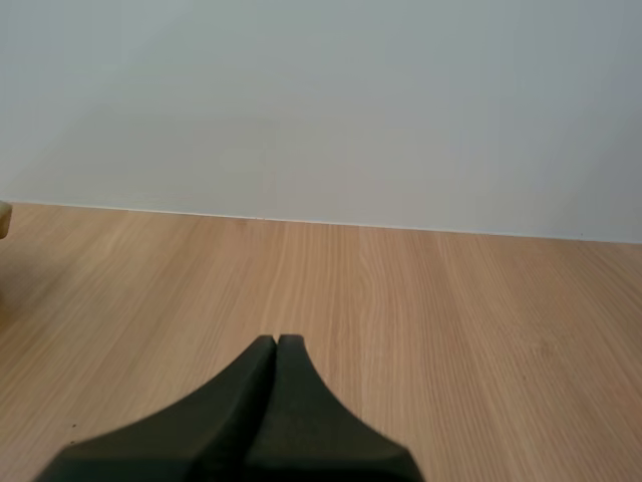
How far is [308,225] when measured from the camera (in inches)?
17.19

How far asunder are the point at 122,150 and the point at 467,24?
35.6 centimetres

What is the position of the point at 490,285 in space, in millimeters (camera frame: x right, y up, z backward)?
(155, -38, -360)

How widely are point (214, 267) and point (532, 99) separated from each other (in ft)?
1.094

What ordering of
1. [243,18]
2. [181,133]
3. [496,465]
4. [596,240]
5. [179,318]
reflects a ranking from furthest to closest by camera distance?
1. [596,240]
2. [181,133]
3. [243,18]
4. [179,318]
5. [496,465]

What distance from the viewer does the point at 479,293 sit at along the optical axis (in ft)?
1.151

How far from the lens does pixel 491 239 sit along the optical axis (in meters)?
0.427

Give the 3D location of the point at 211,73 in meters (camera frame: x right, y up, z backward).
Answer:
(-0.105, 0.160, -0.361)

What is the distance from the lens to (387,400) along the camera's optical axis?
0.839ft

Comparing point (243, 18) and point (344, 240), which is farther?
point (344, 240)

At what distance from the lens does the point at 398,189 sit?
1.357 feet

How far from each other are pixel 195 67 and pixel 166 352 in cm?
25.5

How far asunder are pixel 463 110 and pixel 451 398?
10.08 inches

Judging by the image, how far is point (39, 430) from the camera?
0.750ft

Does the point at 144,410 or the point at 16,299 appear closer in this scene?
the point at 144,410

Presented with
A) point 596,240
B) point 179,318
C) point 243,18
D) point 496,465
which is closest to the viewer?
point 496,465

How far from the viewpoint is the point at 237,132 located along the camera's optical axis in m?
0.390

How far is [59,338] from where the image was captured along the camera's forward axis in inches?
11.30

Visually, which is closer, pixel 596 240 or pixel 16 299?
pixel 16 299

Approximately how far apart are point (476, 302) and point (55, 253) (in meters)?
0.399

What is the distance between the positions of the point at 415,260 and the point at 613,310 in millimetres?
175

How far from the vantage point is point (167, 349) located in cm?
28.3

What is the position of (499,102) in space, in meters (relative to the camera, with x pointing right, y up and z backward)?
(0.163, 0.132, -0.358)
